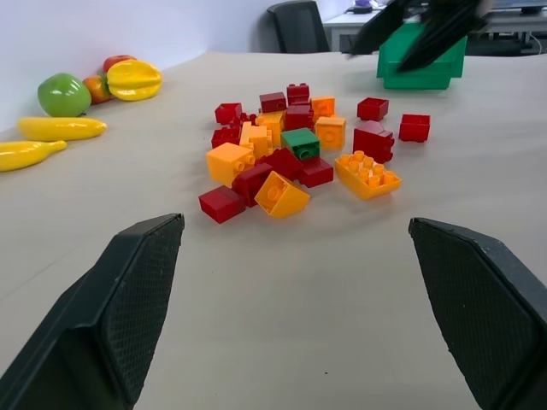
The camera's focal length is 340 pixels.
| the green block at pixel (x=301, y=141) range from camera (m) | 0.326 |
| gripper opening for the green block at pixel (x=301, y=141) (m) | 0.032 |
